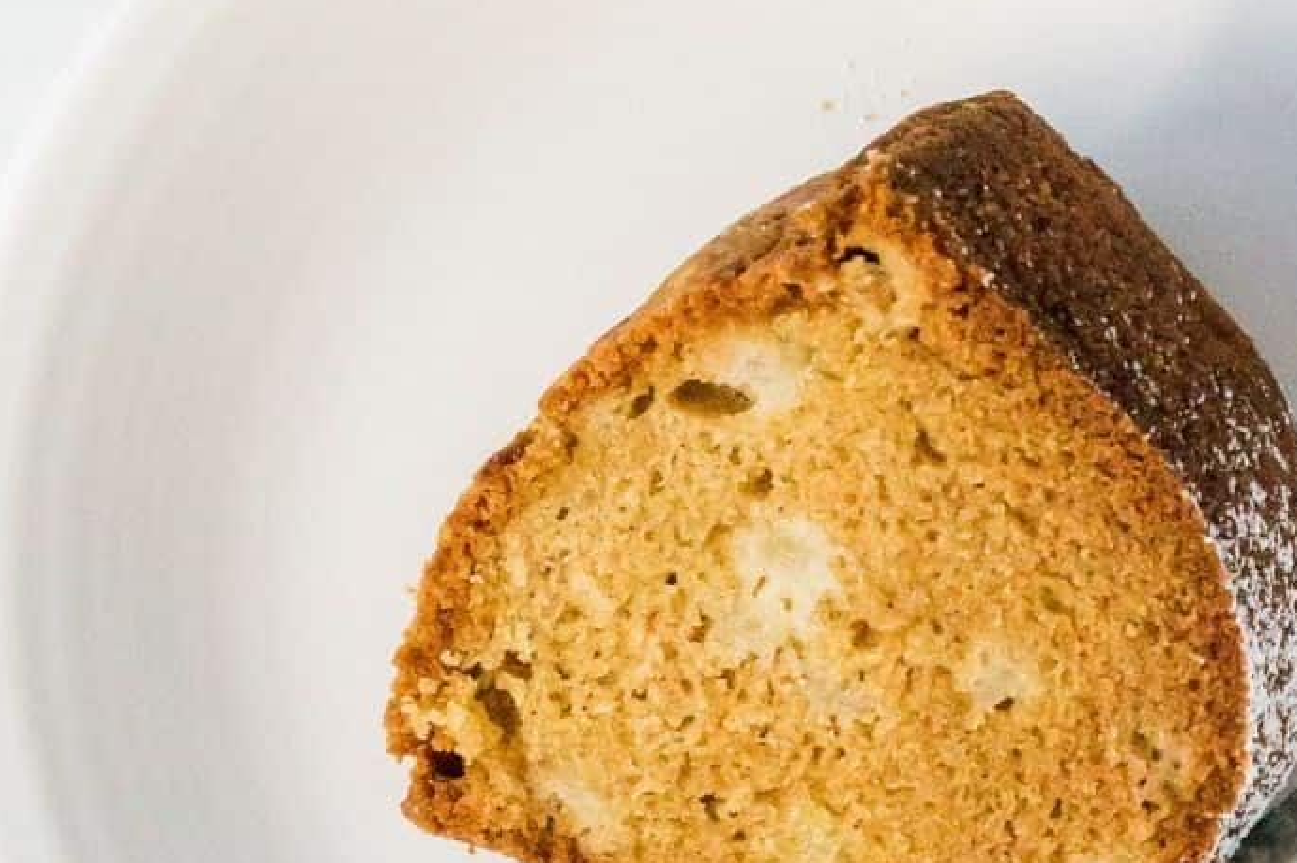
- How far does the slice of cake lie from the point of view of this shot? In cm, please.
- Depth: 38.7 cm.
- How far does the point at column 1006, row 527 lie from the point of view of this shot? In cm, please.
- Depth: 38.4 cm.
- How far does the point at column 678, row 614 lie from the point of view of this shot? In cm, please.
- Depth: 39.3 cm.
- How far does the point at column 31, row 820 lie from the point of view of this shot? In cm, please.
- Depth: 40.2 cm.
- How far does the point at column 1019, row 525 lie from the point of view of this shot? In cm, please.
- Depth: 38.4 cm.
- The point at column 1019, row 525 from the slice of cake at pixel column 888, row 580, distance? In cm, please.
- It's about 1.4 cm.
